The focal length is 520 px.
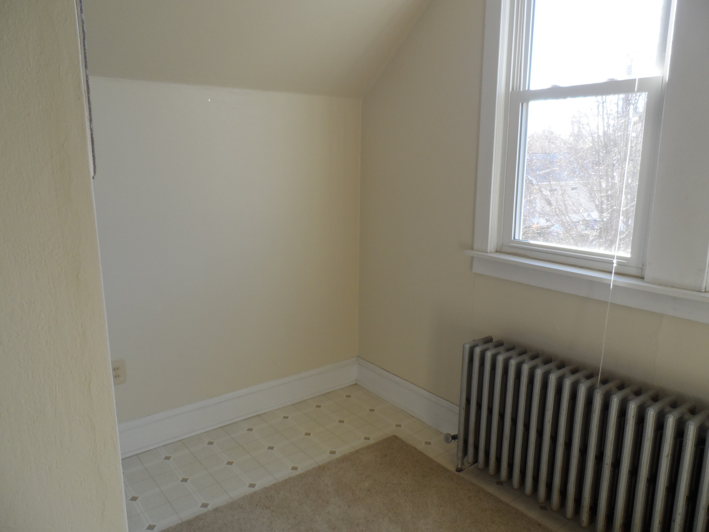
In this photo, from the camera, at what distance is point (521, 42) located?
2119 millimetres

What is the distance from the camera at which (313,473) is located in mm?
2293

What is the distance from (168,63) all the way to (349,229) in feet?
4.27

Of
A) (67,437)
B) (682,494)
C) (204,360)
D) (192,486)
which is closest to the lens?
(67,437)

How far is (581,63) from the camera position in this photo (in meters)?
1.95

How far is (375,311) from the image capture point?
9.97ft

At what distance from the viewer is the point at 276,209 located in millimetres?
2727

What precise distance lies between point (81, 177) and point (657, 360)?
1840 mm

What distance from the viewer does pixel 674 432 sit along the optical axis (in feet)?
5.16

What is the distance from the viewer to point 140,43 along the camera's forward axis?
2.06m

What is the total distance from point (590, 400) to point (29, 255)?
177 centimetres

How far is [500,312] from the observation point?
2320 mm

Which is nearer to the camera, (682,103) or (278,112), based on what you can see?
(682,103)

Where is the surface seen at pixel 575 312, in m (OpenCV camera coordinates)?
(0.86, 0.18, 2.02)

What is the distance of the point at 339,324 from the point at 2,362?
2.37 metres

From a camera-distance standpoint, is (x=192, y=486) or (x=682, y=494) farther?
(x=192, y=486)

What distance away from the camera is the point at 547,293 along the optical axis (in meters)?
2.11

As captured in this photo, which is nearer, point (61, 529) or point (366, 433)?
point (61, 529)

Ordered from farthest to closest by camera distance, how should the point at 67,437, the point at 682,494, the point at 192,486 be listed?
1. the point at 192,486
2. the point at 682,494
3. the point at 67,437

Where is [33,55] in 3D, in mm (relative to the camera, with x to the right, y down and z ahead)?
(-469, -307, 757)

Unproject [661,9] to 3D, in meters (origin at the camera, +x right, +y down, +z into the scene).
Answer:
(1.00, -0.84, 1.69)

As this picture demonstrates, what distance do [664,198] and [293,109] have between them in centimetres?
176

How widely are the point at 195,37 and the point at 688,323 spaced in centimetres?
213
